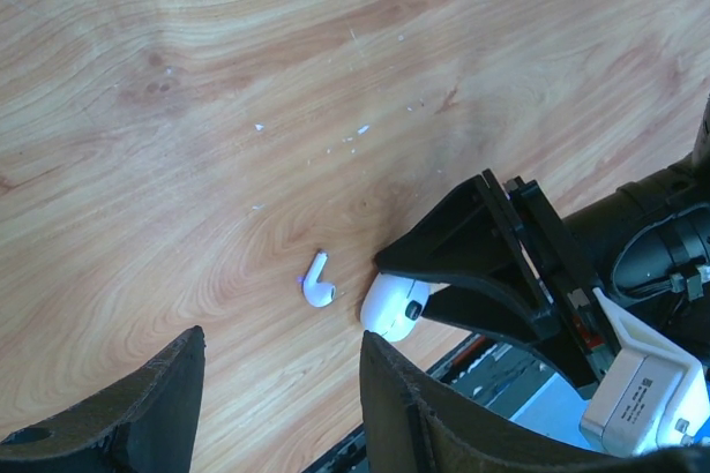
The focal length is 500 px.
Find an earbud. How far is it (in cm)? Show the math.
Pixel: (319, 291)
Endpoints: (312, 263), (323, 306)
Size in pixels = sqrt((323 - 312)^2 + (306 - 263)^2) = 44 px
True size: about 2.5 cm
Distance from the camera = focal length * true size / size in pixels = 500 * 2.5 / 44 = 28.4 cm
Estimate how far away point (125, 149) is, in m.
0.21
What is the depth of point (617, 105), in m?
0.45
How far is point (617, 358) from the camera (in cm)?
21.1
